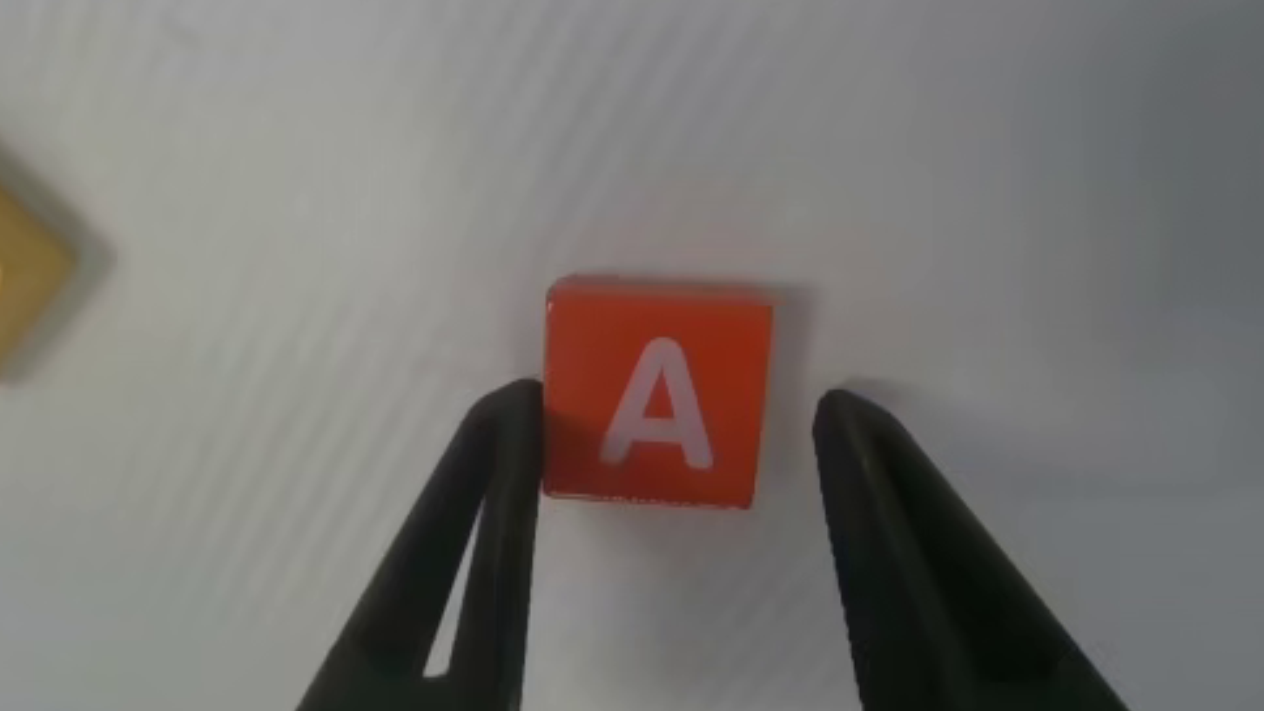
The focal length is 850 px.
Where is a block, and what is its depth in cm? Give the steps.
Position in the image: (662, 388)
Opposite edges: (647, 500), (661, 280)
Span in pixels = √((661 − 647)² + (500 − 280)²) = 220 px
Real span ≈ 3.0 cm
Distance from the camera = focal length × real span ÷ span in pixels = 850 × 3.0 ÷ 220 = 11.6 cm
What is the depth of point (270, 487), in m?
0.140
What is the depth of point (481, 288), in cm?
12.8
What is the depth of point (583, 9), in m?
0.115
